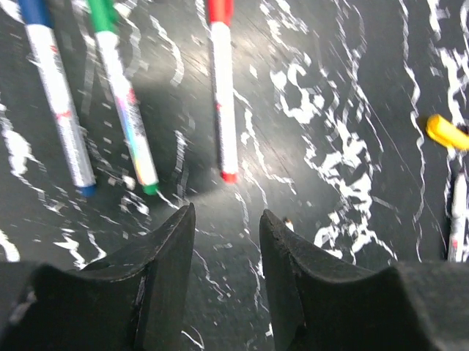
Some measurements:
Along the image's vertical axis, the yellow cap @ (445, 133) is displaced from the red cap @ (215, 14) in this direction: down.
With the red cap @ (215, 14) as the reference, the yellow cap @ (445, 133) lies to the right in the picture.
